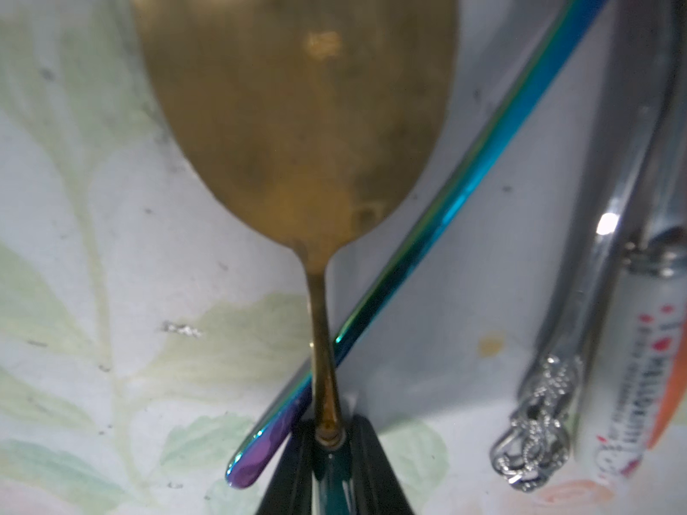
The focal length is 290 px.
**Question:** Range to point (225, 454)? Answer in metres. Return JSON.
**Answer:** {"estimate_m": 0.097}

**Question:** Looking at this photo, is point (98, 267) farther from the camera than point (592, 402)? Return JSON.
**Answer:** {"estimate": false}

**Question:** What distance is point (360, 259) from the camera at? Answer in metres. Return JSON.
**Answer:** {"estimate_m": 0.063}

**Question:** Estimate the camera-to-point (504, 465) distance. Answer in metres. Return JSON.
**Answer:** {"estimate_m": 0.107}

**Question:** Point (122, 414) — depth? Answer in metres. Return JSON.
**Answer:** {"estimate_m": 0.084}

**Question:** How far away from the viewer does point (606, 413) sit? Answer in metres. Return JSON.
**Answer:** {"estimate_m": 0.083}

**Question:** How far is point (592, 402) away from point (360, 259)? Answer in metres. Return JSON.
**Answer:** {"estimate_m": 0.079}

